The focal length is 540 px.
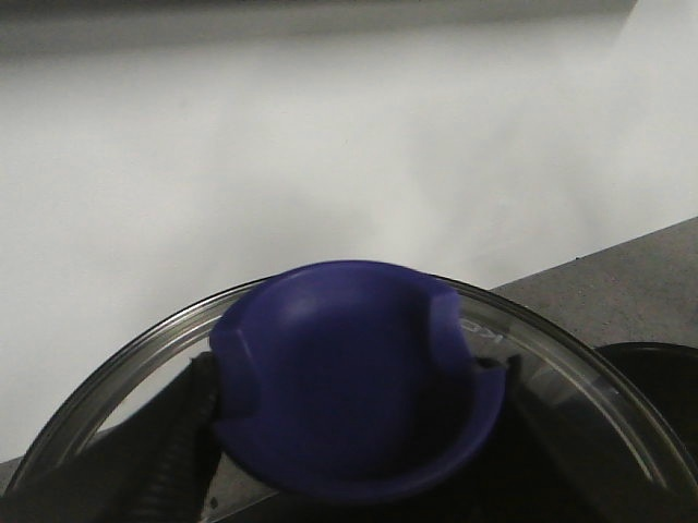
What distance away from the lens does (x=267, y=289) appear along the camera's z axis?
11.4cm

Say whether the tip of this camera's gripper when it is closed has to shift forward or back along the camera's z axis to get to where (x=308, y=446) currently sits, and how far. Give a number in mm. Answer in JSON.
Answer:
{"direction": "back", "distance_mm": 20}

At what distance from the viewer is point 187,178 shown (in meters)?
0.32

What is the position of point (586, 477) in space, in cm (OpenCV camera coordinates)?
(3.5, 3.5, 7.9)

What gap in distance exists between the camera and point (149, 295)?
1.133 feet

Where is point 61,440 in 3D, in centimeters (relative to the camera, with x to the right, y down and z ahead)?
(-4.1, 2.8, 7.7)

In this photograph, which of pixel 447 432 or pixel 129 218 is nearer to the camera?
pixel 447 432

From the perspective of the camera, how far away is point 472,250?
1.614 ft

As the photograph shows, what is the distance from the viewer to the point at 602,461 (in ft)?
0.25

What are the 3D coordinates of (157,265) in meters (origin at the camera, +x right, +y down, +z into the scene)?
(-0.120, 0.016, 0.336)

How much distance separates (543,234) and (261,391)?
1.590ft

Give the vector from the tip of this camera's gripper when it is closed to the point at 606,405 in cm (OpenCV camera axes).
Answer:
(7.6, 1.6, 4.4)

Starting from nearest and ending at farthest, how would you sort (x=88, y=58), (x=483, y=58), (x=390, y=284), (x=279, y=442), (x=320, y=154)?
(x=279, y=442), (x=390, y=284), (x=88, y=58), (x=320, y=154), (x=483, y=58)

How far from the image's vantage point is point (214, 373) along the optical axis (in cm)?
10.0

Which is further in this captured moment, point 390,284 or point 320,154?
point 320,154

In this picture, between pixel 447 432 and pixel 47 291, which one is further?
pixel 47 291

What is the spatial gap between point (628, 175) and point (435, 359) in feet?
1.75

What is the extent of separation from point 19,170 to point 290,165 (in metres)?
0.15

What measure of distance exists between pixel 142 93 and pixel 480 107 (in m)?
0.24

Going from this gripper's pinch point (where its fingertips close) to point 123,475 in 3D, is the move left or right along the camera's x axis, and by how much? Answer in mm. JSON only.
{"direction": "left", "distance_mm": 33}

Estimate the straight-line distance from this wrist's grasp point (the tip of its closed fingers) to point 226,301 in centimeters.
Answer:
6.9

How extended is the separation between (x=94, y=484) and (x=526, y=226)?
0.49 m

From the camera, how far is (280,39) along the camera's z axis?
30.1 centimetres

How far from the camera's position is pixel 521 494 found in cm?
9.5

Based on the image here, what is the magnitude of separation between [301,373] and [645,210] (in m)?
0.61

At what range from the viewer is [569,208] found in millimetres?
534

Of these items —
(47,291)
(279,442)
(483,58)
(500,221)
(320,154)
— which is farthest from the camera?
(500,221)
